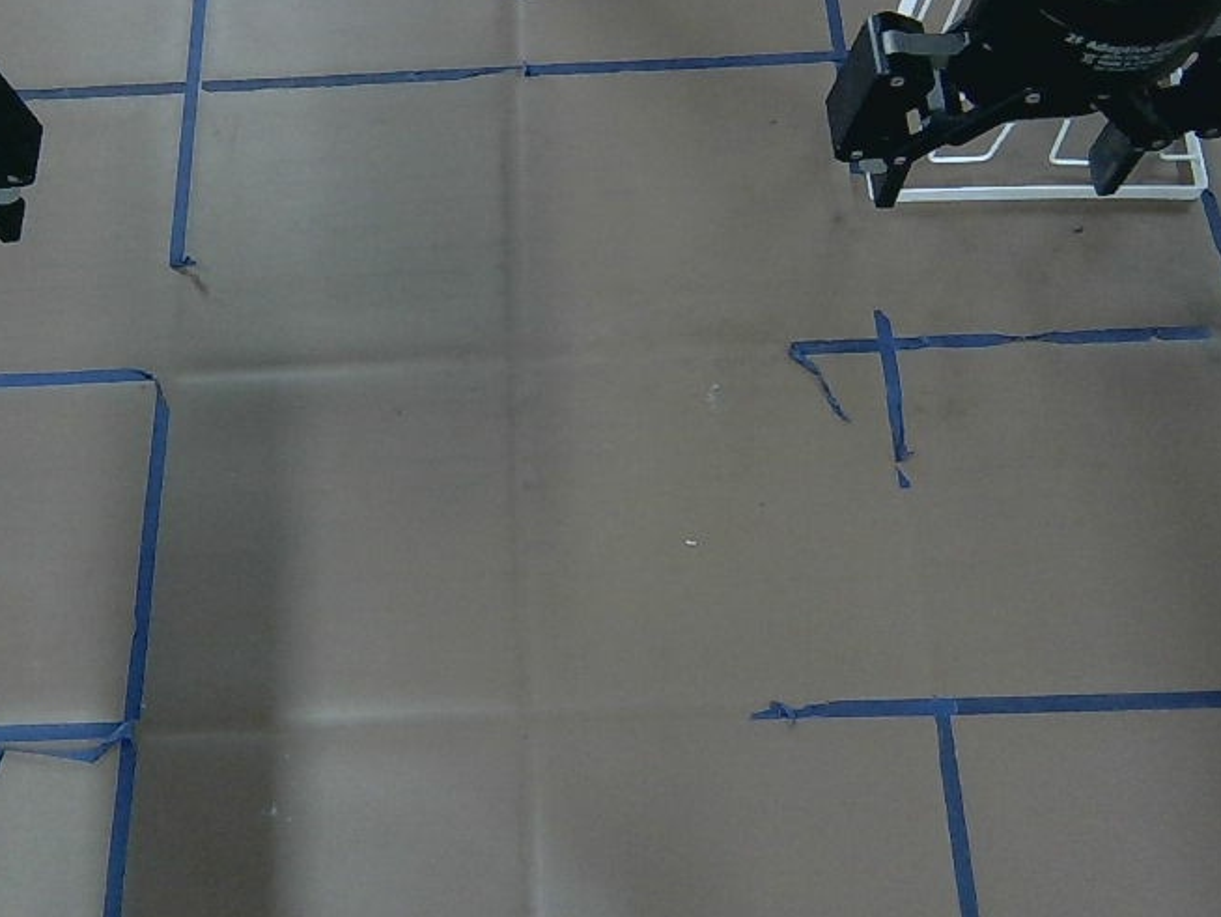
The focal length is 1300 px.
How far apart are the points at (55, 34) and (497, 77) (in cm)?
35.5
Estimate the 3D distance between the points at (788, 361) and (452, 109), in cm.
31.3
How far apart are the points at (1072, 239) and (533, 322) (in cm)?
37.7
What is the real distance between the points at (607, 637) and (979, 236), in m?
0.386
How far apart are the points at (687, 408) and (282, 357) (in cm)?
27.8
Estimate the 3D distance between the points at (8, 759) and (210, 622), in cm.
14.3
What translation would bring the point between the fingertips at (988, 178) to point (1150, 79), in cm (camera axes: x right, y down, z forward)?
0.7, -1.4, -12.3
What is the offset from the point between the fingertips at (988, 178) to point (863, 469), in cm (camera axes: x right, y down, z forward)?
2.8, 14.4, 28.4
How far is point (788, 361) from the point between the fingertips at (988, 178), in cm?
32.5
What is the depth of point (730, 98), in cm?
95.7
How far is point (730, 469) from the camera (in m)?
0.842
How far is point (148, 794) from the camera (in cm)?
77.8
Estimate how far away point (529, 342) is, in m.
0.892
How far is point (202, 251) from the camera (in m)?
0.935
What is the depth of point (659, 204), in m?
0.930
